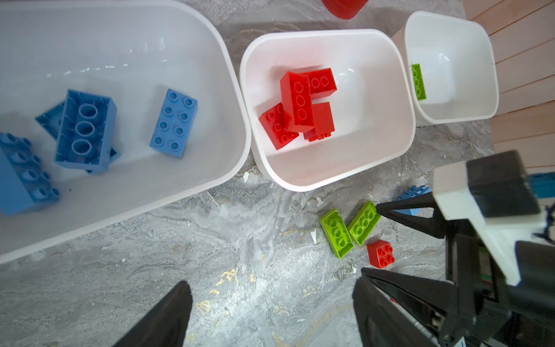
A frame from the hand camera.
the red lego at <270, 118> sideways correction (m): left: 0.002
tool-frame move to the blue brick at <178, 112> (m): left: 0.102, up: 0.052, forward: 0.156
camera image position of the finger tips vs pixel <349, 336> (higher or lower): higher
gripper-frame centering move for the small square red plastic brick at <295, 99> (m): right: 0.028, up: 0.062
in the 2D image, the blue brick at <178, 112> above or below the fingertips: above
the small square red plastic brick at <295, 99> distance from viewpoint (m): 0.230
